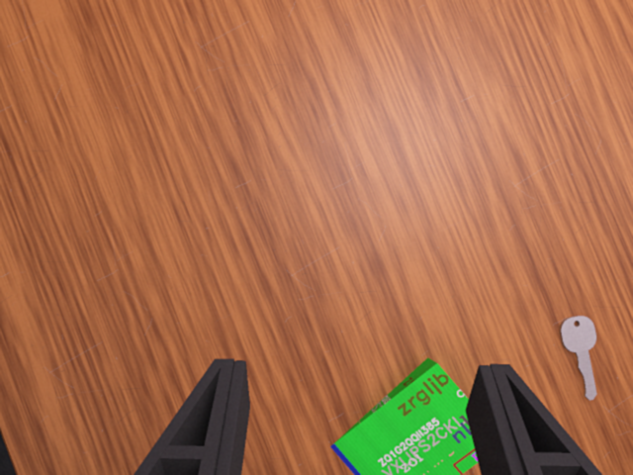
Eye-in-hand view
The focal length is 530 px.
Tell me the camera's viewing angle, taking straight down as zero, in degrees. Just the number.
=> 5
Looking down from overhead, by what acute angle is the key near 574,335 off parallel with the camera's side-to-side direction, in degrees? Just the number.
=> 80
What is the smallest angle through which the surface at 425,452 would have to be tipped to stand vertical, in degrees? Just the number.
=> 76
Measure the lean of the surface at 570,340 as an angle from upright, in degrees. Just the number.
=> 89
